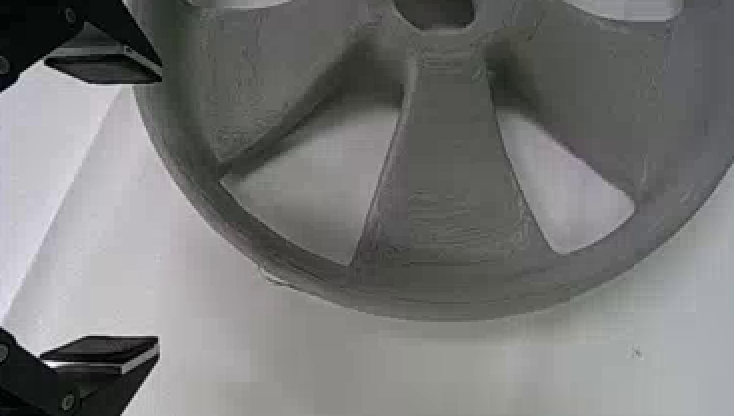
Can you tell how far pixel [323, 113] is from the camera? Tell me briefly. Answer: About 0.233 m.
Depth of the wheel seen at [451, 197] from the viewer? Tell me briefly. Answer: Roughly 0.203 m from the viewpoint.
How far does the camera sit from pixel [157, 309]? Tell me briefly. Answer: Approximately 0.213 m.
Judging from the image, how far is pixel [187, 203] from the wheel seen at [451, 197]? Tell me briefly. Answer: Close to 0.136 m.
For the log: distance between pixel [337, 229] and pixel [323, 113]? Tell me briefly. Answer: It's about 0.064 m.
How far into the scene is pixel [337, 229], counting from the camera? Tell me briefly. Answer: Somewhere near 0.219 m.
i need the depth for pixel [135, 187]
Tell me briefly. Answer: Looks like 0.227 m.
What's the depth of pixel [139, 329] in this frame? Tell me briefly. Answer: Looks like 0.210 m.
